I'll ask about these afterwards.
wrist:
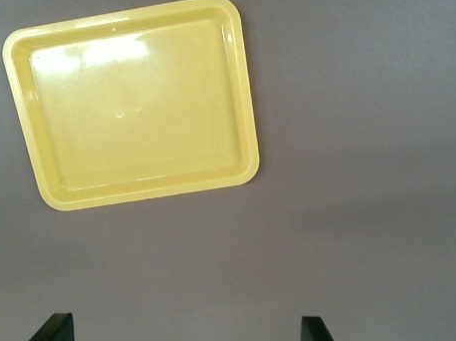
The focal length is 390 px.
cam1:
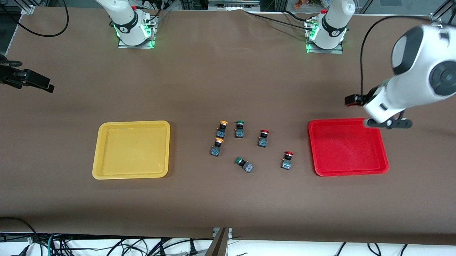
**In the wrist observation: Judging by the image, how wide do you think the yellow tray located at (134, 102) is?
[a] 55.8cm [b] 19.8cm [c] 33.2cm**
[c]

